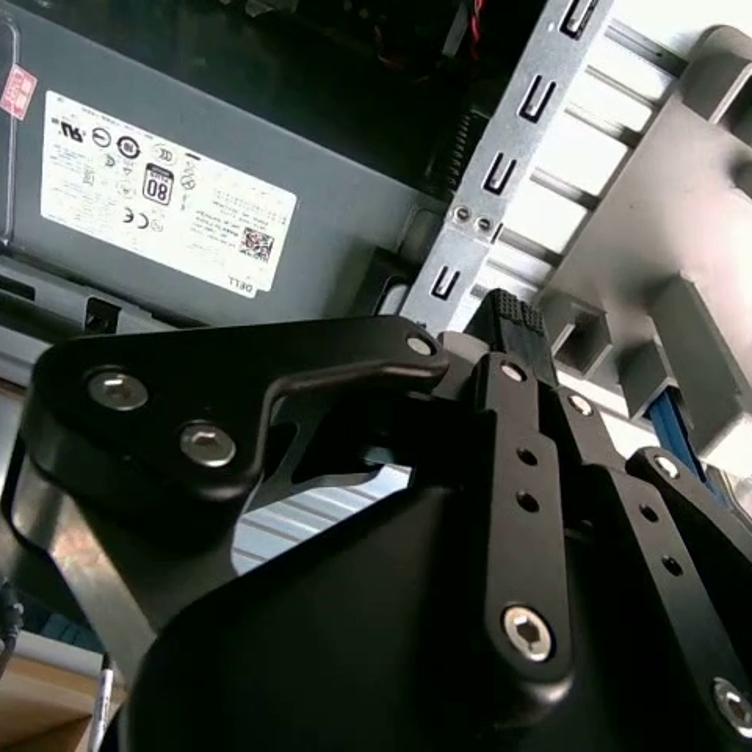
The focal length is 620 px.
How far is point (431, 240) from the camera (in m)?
0.190
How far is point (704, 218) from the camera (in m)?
0.348
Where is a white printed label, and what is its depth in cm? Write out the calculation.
Pixel: (126, 187)
Edges: (45, 153), (282, 248)
Span in the image = √((282 - 45)² + (248 - 153)²) = 255 px
Physical span ≈ 7.7 cm
Depth = focal length · physical span / span in the image = 620 · 7.7 / 255 = 18.7 cm
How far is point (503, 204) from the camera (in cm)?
17.9
